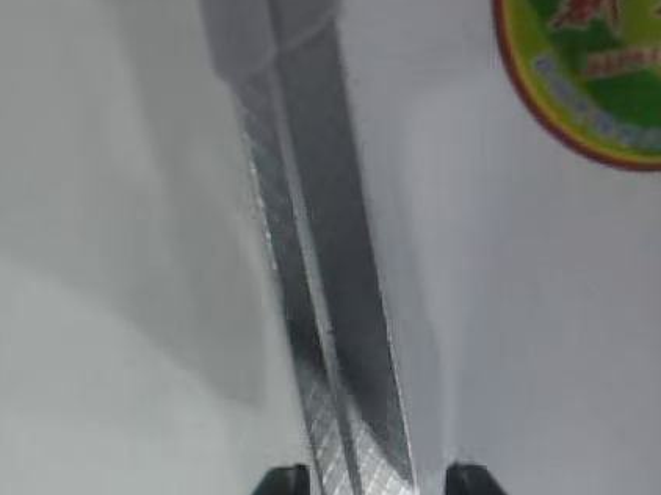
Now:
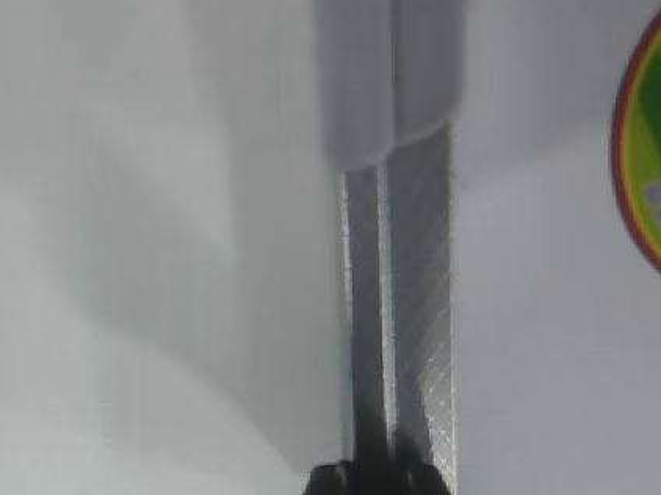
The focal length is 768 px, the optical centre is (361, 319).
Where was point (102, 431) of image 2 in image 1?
[62, 367]
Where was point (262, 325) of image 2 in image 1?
[194, 247]
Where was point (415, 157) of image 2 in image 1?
[310, 62]
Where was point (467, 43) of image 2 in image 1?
out of view
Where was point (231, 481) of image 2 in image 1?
[190, 401]
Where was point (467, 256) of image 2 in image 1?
[377, 153]
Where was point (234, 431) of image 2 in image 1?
[185, 353]
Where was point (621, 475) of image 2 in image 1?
[561, 350]
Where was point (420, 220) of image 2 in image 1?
[325, 124]
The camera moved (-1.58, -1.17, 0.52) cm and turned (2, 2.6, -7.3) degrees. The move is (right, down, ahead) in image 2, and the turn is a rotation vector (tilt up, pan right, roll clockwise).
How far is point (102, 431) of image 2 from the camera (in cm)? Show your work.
Match in image 1: (62, 367)
Lens distortion: small
Without the rotation = (62, 367) rotated by (-2, -2.6, 7.3) degrees = (15, 354)
Parallax in x = 15 - 102 = -87 px
Pixels from centre = 15 - 361 = -346 px
Depth = (focal length × move right - pixels from centre × move ahead) / parallax = (768 × (-1.58) - (-346) × 0.52) / (-87) = (-1213.44 - (-179.92)) / (-87) = -1033.52 / (-87) = 11.9 cm
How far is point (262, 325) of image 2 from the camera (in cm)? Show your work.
Match in image 1: (194, 247)
Lens distortion: small
Without the rotation = (194, 247) rotated by (-2, -2.6, 7.3) degrees = (167, 250)
Parallax in x = 167 - 262 = -95 px
Pixels from centre = 167 - 361 = -194 px
Depth = (focal length × move right - pixels from centre × move ahead) / parallax = (768 × (-1.58) - (-194) × 0.52) / (-95) = (-1213.44 - (-100.88)) / (-95) = -1112.56 / (-95) = 11.7 cm
